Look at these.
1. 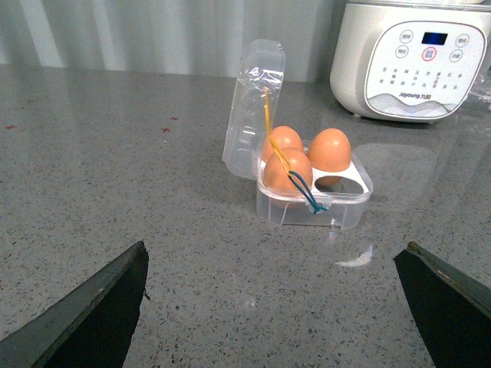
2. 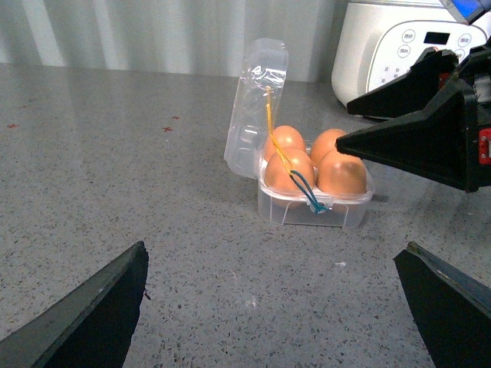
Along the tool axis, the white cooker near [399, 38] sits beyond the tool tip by 15.4 inches.
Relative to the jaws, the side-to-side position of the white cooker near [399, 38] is 8.1 inches to the right.
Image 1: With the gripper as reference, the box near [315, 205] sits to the right.
